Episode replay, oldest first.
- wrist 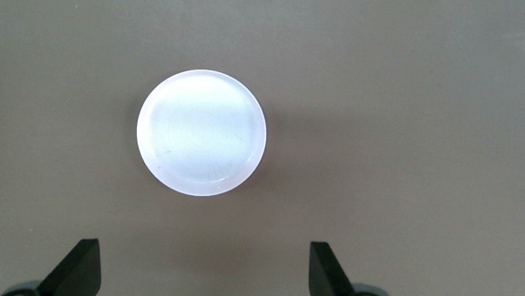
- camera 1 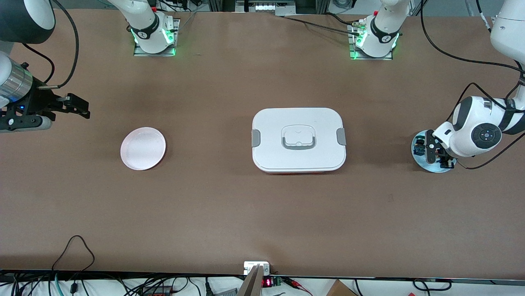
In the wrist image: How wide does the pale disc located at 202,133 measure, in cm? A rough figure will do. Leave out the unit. 18
